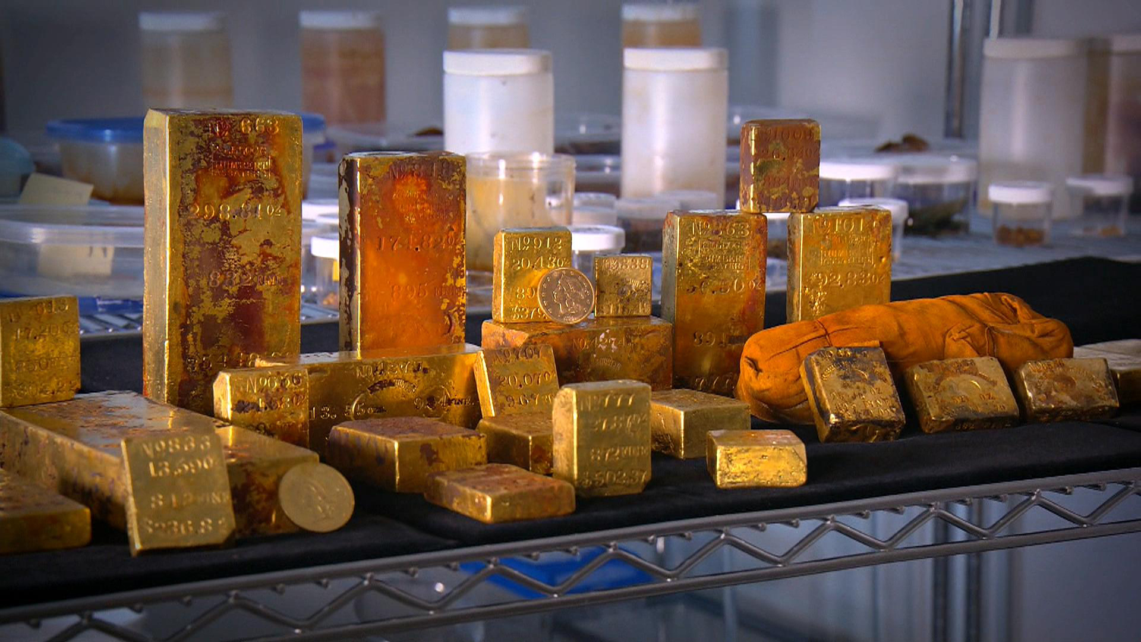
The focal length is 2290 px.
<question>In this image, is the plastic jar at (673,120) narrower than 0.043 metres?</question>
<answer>no</answer>
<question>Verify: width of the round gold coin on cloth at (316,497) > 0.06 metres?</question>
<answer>no</answer>
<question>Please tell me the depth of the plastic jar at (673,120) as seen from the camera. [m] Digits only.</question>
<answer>1.65</answer>
